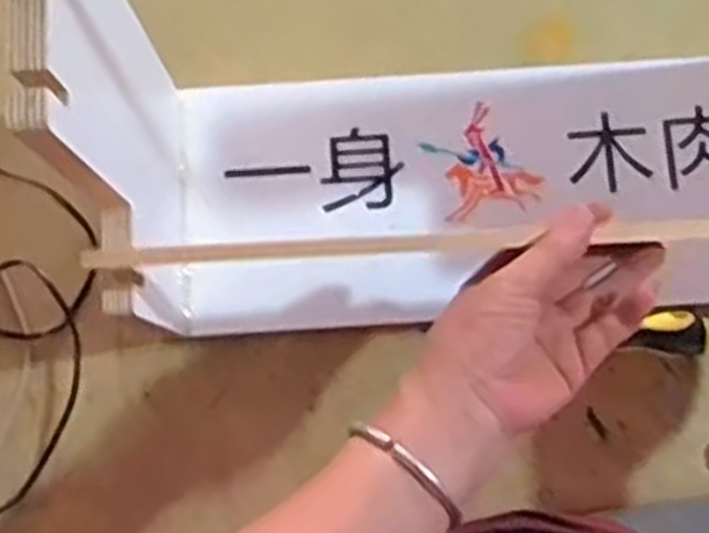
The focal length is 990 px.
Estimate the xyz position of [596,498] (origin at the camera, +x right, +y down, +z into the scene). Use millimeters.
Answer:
(183, 174, 754)

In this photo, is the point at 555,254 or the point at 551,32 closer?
the point at 555,254

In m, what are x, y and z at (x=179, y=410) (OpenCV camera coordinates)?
(-0.132, 0.109, 0.757)

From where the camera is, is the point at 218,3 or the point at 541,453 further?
the point at 218,3

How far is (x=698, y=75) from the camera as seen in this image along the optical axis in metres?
0.771

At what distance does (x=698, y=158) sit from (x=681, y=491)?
25.5 cm

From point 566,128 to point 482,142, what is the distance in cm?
6.8

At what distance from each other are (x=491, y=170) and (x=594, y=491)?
0.255 metres

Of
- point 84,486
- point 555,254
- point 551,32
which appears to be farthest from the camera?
point 551,32

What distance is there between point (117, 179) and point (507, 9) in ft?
1.174

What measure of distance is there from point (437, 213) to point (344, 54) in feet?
0.632

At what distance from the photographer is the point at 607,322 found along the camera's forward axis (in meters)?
0.542

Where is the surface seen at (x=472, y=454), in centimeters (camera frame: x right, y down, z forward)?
(5.7, 9.0, 48.1)

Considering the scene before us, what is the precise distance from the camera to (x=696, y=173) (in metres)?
0.771

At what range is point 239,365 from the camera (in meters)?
0.762

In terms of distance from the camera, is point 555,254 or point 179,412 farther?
point 179,412

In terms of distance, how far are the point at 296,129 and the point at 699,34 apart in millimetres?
352

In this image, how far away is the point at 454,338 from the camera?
19.64 inches

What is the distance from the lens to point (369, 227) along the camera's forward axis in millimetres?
763

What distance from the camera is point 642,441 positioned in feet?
2.488

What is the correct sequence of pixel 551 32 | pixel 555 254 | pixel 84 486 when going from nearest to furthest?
pixel 555 254, pixel 84 486, pixel 551 32

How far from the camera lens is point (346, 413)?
77.4cm

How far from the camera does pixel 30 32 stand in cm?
42.3
